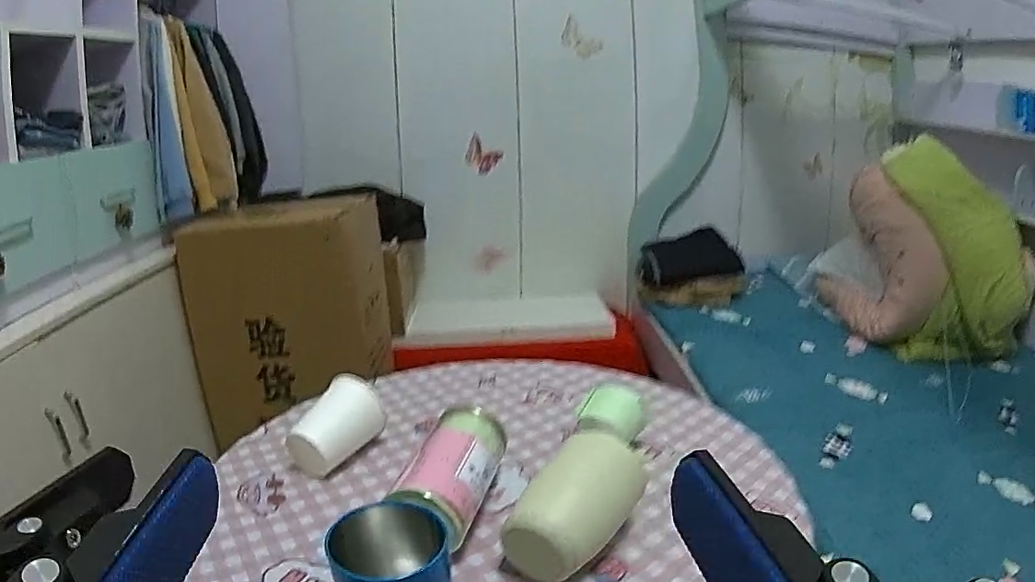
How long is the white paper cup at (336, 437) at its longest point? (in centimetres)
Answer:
10.8 cm
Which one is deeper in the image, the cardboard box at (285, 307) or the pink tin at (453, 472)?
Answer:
the cardboard box
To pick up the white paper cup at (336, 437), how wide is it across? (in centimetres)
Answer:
6.6 cm
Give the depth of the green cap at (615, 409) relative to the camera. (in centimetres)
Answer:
49.5 cm
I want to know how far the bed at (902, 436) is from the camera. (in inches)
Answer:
32.5 in
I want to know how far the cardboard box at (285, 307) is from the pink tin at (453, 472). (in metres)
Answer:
0.917 m
